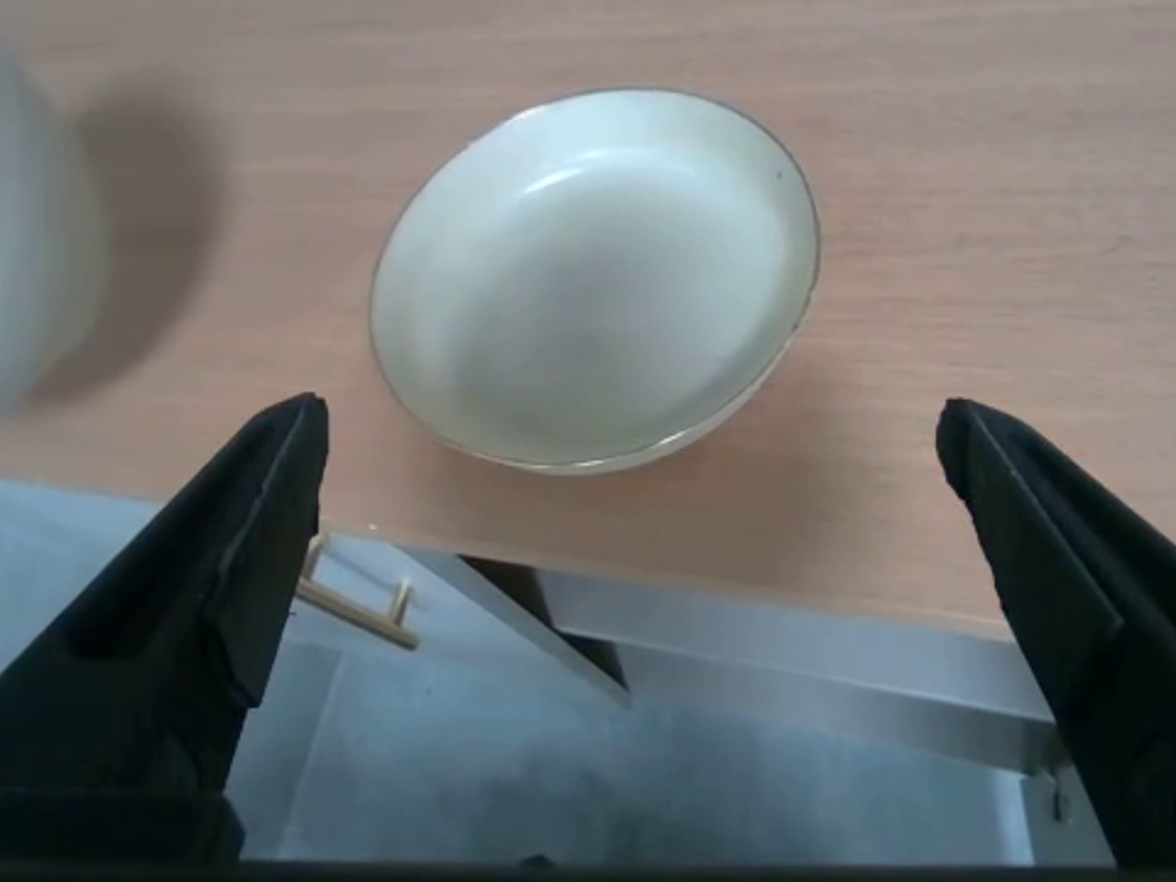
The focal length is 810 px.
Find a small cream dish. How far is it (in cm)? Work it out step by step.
Position in the image: (596, 278)
Endpoints: (441, 436), (754, 123)
Span in the image = sqrt((754 - 441)^2 + (436 - 123)^2) = 443 px
Real span: about 13.2 cm
Depth = focal length * real span / span in the image = 810 * 13.2 / 443 = 24.1 cm
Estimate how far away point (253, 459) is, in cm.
10.0
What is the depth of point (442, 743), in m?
1.000
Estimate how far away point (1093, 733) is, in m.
0.084
